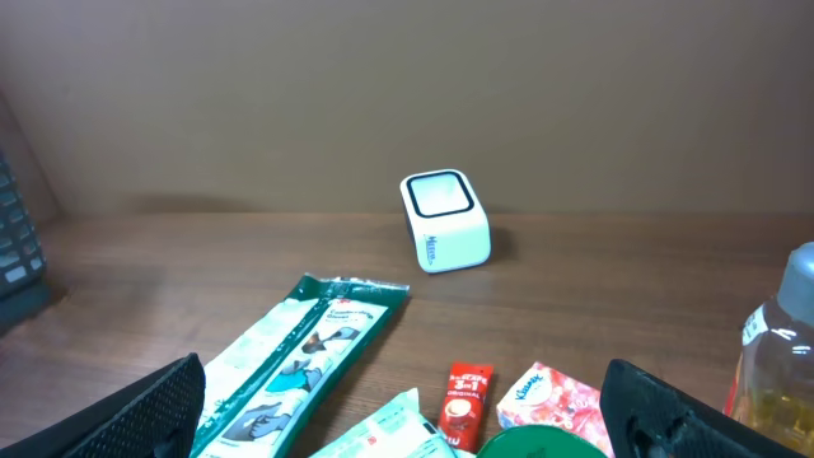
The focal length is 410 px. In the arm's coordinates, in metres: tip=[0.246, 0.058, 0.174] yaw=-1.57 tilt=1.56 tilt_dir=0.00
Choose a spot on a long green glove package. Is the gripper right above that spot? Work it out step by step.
Long green glove package: pixel (281, 367)
Spot straight below the gripper: below the image
Offset right in the image ≈ -0.126 m
Offset up in the image ≈ 0.199 m
Image right, in the arm's axes = (cos(yaw), sin(yaw)) = (cos(-1.57), sin(-1.57)) = (0.001, -1.000)
Image up, in the arm's axes = (-sin(yaw), cos(yaw)) = (1.000, 0.001)
Move = offset right × image right + offset up × image up = -0.126 × (0.001, -1.000) + 0.199 × (1.000, 0.001) = (0.199, 0.126) m
Target = tip + move = (0.246, 0.058) + (0.199, 0.126) = (0.445, 0.184) m
Length of the move = √(0.199² + 0.126²) = 0.236 m
Lined up (within 0.02 m)? 0.236 ≥ 0.02, so no
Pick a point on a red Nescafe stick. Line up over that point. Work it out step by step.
Red Nescafe stick: pixel (462, 412)
Spot straight below the gripper: below the image
Offset right in the image ≈ 0.022 m
Offset up in the image ≈ 0.141 m
Image right, in the arm's axes = (cos(yaw), sin(yaw)) = (cos(-1.57), sin(-1.57)) = (0.001, -1.000)
Image up, in the arm's axes = (-sin(yaw), cos(yaw)) = (1.000, 0.001)
Move = offset right × image right + offset up × image up = 0.022 × (0.001, -1.000) + 0.141 × (1.000, 0.001) = (0.141, -0.022) m
Target = tip + move = (0.246, 0.058) + (0.141, -0.022) = (0.387, 0.036) m
Length of the move = √(0.141² + (-0.022)²) = 0.143 m
Already lined up (within 0.02 m)? 0.143 ≥ 0.02, so no
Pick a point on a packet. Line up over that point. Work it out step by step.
Packet: pixel (552, 401)
Spot straight below the gripper: below the image
Offset right in the image ≈ 0.084 m
Offset up in the image ≈ 0.137 m
Image right, in the arm's axes = (cos(yaw), sin(yaw)) = (cos(-1.57), sin(-1.57)) = (0.001, -1.000)
Image up, in the arm's axes = (-sin(yaw), cos(yaw)) = (1.000, 0.001)
Move = offset right × image right + offset up × image up = 0.084 × (0.001, -1.000) + 0.137 × (1.000, 0.001) = (0.137, -0.084) m
Target = tip + move = (0.246, 0.058) + (0.137, -0.084) = (0.383, -0.026) m
Length of the move = √(0.137² + (-0.084)²) = 0.161 m
Already lined up (within 0.02 m)? 0.161 ≥ 0.02, so no
